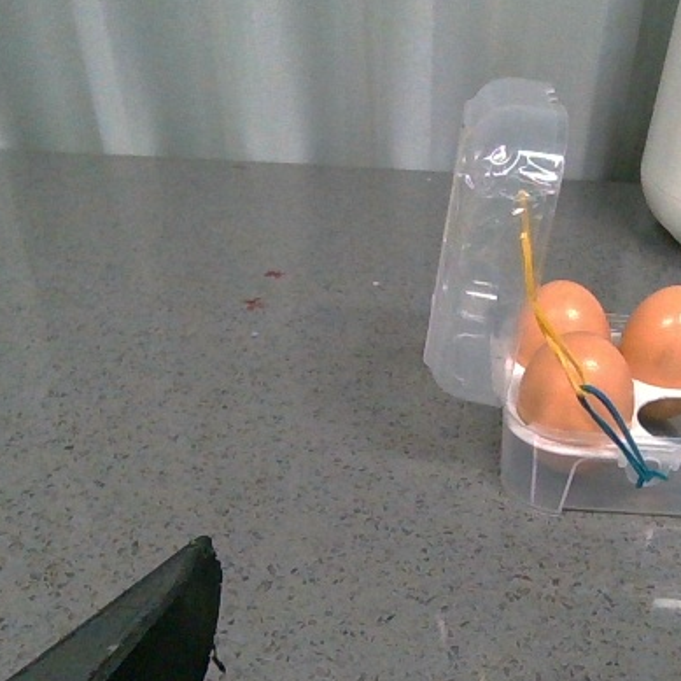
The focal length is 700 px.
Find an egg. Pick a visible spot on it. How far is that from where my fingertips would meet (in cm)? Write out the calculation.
Where the fingertips would meet: pixel (502, 564), depth ≈ 10.2 cm
Egg: pixel (671, 345), depth ≈ 28.0 cm
Ahead = object depth - fingertip depth = 28.0 - 10.2 = 17.8 cm
Right of the fingertips ≈ 8.3 cm
Down from the fingertips ≈ -5.0 cm
Straight-line distance = sqrt(ahead^2 + right^2 + down^2) = sqrt(17.8^2 + 8.3^2 + (-5.0)^2) = 20.3 cm
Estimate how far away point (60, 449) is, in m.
0.281
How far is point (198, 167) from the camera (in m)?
0.676
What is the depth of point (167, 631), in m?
0.083
